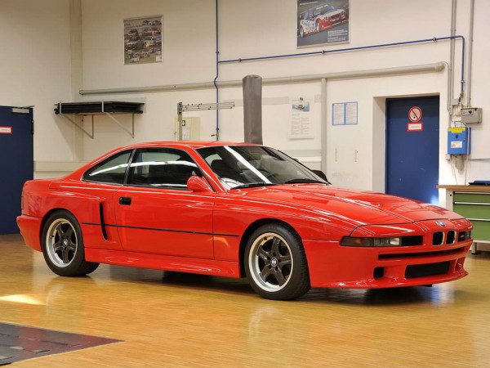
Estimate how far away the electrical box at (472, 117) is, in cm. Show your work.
Opposite edges: (459, 115), (482, 115)
True span: about 29.6 cm
Span in pixels = 482 - 459 = 23 px
Focal length: about 870 px
Depth = focal length * true span / span in pixels = 870 * 29.6 / 23 = 1119.7 cm
